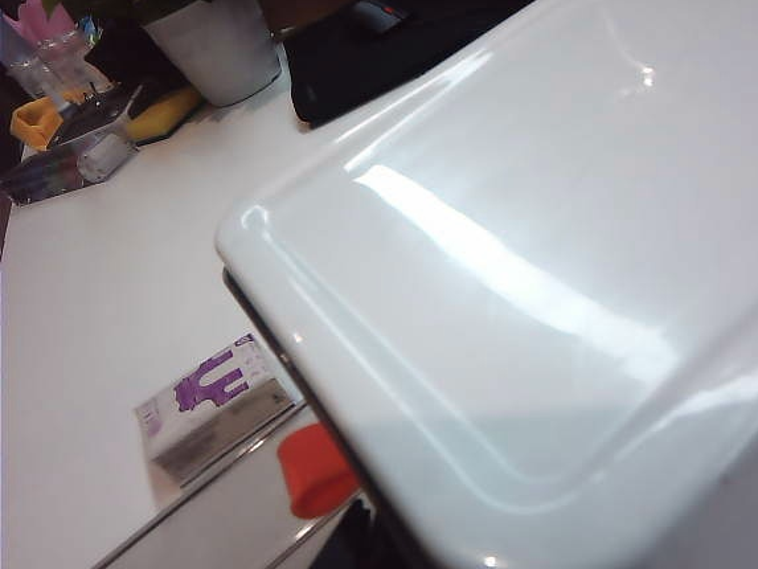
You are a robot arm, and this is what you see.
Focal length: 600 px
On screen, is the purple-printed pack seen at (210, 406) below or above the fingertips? above
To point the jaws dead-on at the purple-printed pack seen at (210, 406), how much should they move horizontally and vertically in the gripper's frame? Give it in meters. 0.108 to the left; 0.132 down
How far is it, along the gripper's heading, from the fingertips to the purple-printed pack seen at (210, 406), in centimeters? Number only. 17.1
